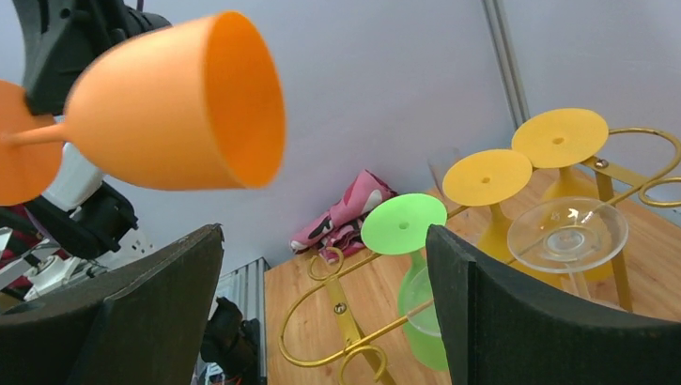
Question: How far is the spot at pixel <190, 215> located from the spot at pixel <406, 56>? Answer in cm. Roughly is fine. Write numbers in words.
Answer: Sixty-one centimetres

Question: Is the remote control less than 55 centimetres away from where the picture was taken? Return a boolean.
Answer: Can't see any remote control

